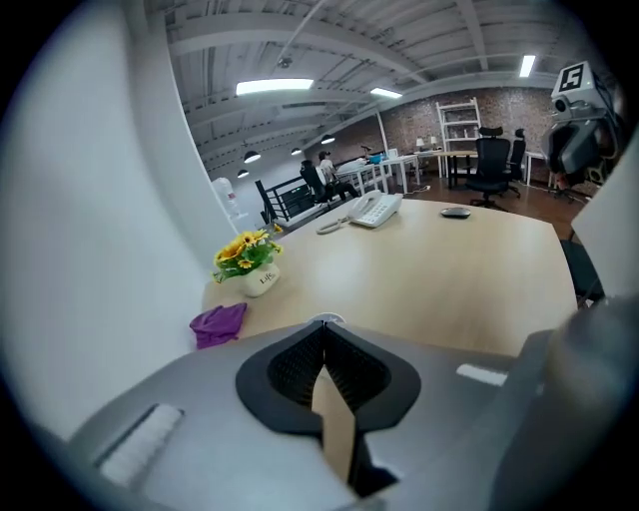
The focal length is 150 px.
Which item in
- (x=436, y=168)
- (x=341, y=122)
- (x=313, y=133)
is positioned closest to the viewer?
(x=436, y=168)

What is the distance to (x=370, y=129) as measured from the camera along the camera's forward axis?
4.105 metres

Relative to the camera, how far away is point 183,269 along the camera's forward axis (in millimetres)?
467

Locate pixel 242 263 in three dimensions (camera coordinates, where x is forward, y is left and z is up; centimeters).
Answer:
(33.9, 19.2, -2.7)

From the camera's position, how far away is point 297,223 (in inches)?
133.07

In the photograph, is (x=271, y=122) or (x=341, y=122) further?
(x=341, y=122)

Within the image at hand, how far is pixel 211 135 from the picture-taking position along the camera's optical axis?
9.285 feet

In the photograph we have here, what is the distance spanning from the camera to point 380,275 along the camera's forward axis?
337mm

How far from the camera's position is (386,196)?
0.599 m

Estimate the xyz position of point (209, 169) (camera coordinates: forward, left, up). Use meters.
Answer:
(4.070, 3.853, 2.868)

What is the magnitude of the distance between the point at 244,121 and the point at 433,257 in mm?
4929

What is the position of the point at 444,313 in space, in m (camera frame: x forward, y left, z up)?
(0.207, -0.212, -0.106)

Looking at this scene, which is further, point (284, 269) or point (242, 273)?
point (284, 269)

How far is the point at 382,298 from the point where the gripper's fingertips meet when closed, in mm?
212

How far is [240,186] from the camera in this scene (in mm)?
4763

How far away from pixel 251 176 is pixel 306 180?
3469 mm

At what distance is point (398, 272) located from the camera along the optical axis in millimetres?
325

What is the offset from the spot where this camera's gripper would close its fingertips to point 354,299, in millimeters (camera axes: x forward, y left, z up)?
(197, -62, -47)

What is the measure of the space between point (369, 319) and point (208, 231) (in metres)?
0.957

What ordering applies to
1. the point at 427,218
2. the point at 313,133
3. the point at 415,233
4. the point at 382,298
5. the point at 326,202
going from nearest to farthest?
the point at 382,298, the point at 415,233, the point at 427,218, the point at 326,202, the point at 313,133

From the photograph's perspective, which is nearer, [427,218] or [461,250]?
[461,250]

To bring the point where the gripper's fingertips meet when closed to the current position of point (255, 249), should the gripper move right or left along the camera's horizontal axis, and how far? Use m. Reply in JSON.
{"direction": "left", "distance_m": 0.186}

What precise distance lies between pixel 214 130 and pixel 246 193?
2413 mm

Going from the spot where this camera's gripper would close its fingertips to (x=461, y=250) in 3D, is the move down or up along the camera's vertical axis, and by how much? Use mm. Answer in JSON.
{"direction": "up", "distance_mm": 60}

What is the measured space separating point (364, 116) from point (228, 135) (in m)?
4.354

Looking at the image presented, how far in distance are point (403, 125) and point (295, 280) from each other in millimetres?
5584

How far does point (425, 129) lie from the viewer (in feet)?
9.984
